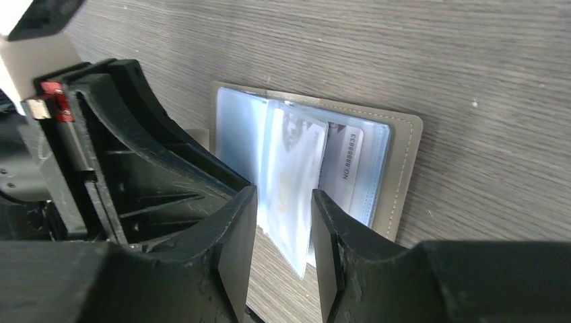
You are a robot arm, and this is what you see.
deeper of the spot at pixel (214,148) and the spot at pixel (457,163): the spot at pixel (214,148)
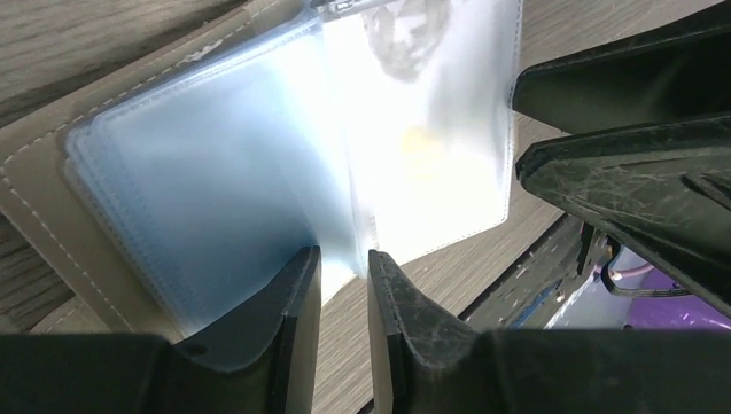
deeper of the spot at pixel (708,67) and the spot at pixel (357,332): the spot at pixel (357,332)
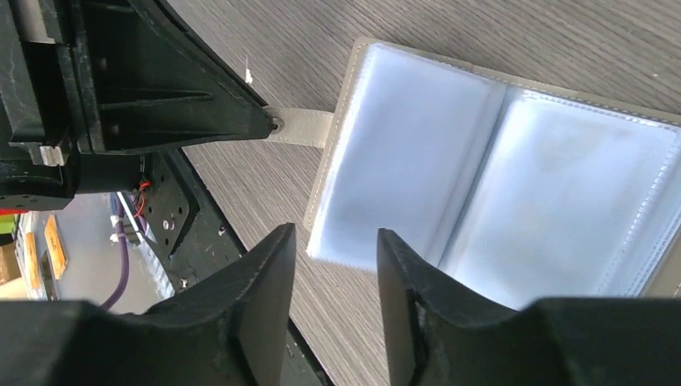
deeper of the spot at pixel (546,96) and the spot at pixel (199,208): the spot at pixel (199,208)
